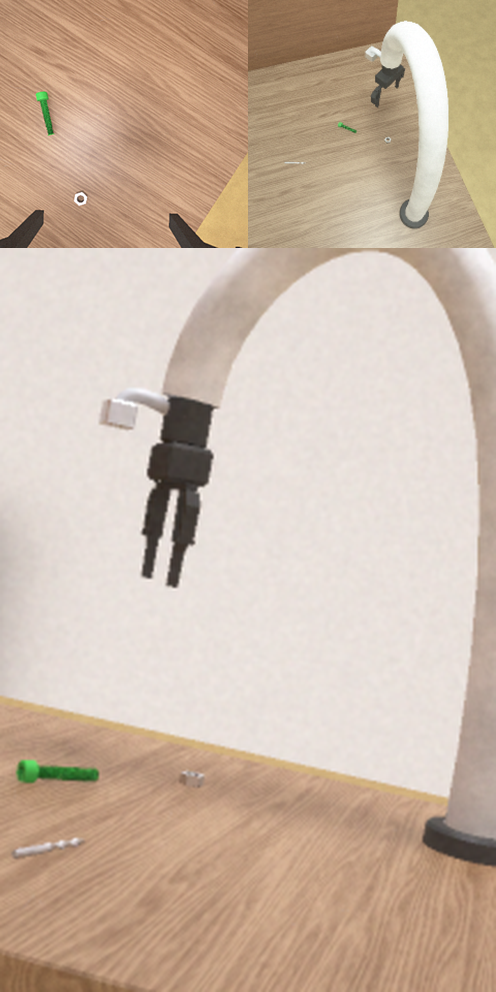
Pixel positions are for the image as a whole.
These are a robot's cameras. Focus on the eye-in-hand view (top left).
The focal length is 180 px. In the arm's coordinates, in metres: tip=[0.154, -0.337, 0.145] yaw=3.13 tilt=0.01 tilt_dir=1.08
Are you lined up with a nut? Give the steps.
Nut: at (78, 200)
Going straight down, the gripper lands at: (108, 165)
Offset right in the picture ≈ -0.048 m
Offset up in the picture ≈ -0.060 m
Picture right, in the arm's axes = (cos(yaw), sin(yaw)) = (cos(3.13), sin(3.13)) = (-1.000, 0.012)
Picture up, in the arm's axes = (-sin(yaw), cos(yaw)) = (-0.012, -1.000)
Move = offset right * picture right + offset up * picture up = -0.048 * (-1.000, 0.012) + (-0.060) * (-0.012, -1.000) = (0.049, 0.059) m
Goal = tip + move = (0.154, -0.337) + (0.049, 0.059) = (0.203, -0.278) m
Length of the move = sqrt(0.049^2 + 0.059^2) = 0.077 m
Lined up (within 0.02 m)? 0.077 >= 0.02, so no
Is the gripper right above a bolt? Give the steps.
Bolt: at (45, 111)
Going straight down, the gripper lands at: (108, 165)
Offset right in the picture ≈ -0.104 m
Offset up in the picture ≈ 0.087 m
Picture right, in the arm's axes = (cos(yaw), sin(yaw)) = (cos(3.13), sin(3.13)) = (-1.000, 0.012)
Picture up, in the arm's axes = (-sin(yaw), cos(yaw)) = (-0.012, -1.000)
Move = offset right * picture right + offset up * picture up = -0.104 * (-1.000, 0.012) + 0.087 * (-0.012, -1.000) = (0.103, -0.088) m
Goal = tip + move = (0.154, -0.337) + (0.103, -0.088) = (0.257, -0.425) m
Length of the move = sqrt(0.103^2 + (-0.088)^2) = 0.135 m
Lined up (within 0.02 m)? 0.135 >= 0.02, so no
